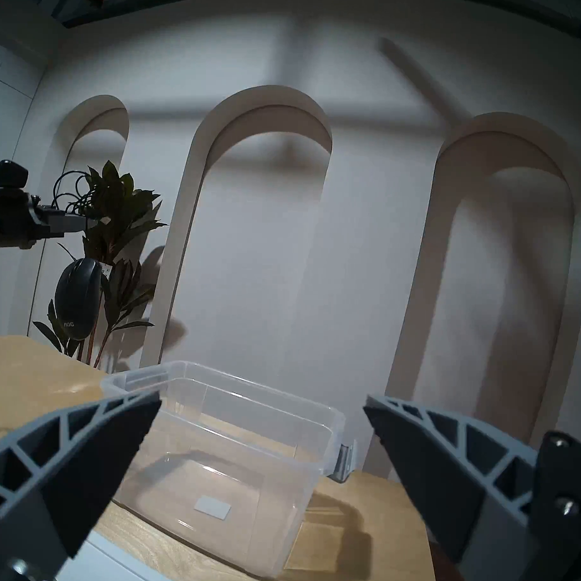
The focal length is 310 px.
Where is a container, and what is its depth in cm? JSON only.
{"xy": [231, 459], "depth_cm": 29.4}
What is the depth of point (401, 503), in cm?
50.7
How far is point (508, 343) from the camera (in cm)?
137.5
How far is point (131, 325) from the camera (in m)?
1.654
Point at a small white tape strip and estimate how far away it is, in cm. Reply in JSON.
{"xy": [209, 505], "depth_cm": 31.3}
